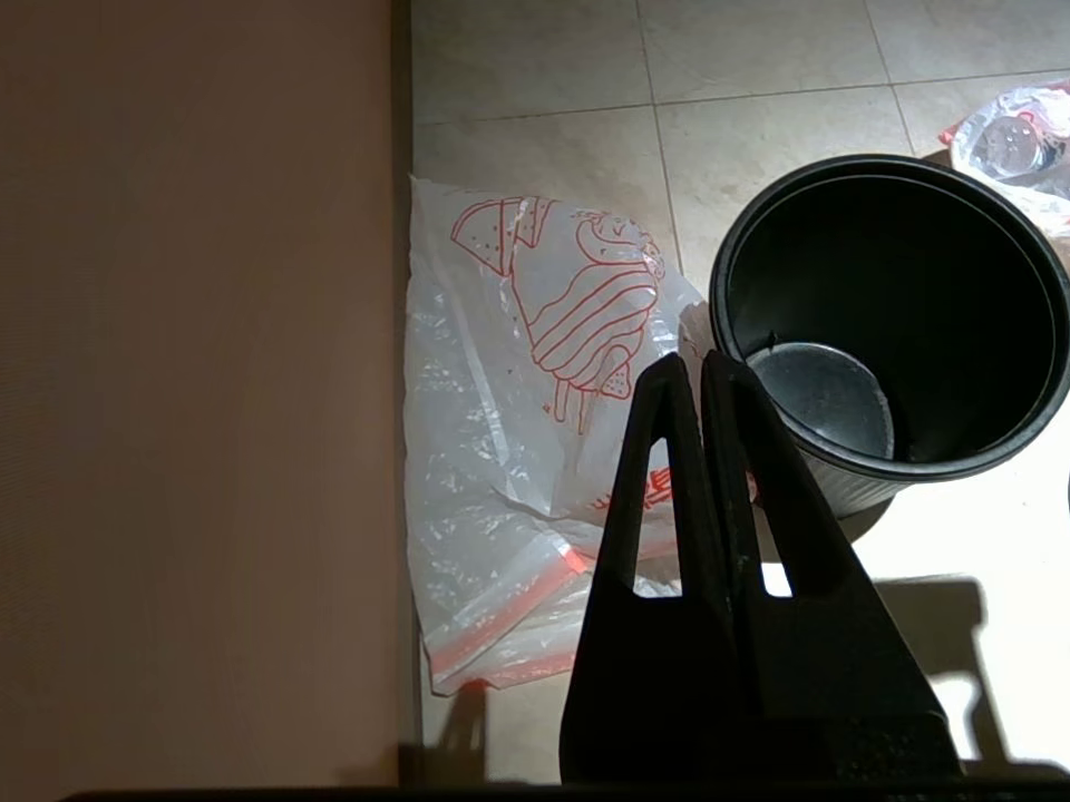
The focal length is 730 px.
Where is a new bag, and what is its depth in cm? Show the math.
Pixel: (542, 333)
Endpoints: (537, 678), (558, 201)
Apparent size = sqrt((558 - 537)^2 + (678 - 201)^2) = 477 px
Real size ≈ 42.1 cm
Distance from the camera = focal length * real size / apparent size = 730 * 42.1 / 477 = 64.4 cm
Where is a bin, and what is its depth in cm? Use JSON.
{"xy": [896, 312], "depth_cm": 67.8}
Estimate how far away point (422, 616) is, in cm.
58.7
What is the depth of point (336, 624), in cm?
42.8
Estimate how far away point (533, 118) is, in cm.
91.1
